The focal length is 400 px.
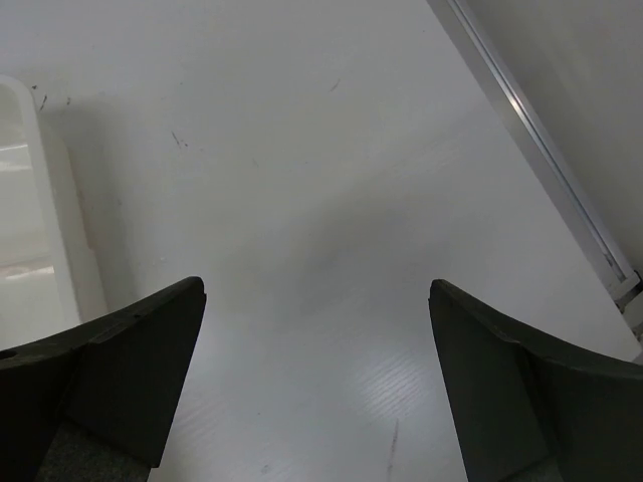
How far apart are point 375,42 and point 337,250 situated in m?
0.167

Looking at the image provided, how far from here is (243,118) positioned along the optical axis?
276mm

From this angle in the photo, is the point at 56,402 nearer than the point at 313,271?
Yes

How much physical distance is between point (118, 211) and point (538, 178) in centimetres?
33.5

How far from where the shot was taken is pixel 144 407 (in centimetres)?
10.3

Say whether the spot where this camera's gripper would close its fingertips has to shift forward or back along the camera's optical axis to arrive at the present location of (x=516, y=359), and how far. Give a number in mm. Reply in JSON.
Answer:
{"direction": "back", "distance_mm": 70}

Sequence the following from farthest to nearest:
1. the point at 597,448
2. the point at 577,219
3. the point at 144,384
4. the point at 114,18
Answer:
1. the point at 577,219
2. the point at 114,18
3. the point at 144,384
4. the point at 597,448

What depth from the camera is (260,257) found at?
26.8 centimetres

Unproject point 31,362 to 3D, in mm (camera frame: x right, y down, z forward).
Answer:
(-54, 22, 70)

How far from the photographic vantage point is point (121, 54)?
26.4 cm

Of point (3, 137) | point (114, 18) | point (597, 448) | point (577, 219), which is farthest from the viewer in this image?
point (577, 219)

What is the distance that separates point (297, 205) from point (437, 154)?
118 mm

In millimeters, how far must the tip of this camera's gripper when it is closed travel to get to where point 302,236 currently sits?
129

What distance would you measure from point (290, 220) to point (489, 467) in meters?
0.205

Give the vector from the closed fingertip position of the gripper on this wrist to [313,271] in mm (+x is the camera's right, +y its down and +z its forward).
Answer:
(-6, 4, 125)

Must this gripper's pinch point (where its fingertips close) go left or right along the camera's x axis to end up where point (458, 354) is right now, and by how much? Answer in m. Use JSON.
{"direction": "right", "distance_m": 0.044}

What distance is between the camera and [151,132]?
0.262 meters

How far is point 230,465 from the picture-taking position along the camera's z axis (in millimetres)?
249

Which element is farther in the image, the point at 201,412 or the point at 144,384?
the point at 201,412

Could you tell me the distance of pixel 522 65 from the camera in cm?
37.1

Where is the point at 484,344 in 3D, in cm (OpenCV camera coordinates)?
(3.8, 2.6, 9.6)

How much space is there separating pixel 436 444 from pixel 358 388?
72 millimetres

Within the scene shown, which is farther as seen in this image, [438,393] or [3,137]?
[438,393]

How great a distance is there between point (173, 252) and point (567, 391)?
0.239 m

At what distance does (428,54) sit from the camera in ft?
1.036

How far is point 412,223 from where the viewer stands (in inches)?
11.61

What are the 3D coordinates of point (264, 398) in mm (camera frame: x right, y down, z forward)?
(-43, 105, 258)
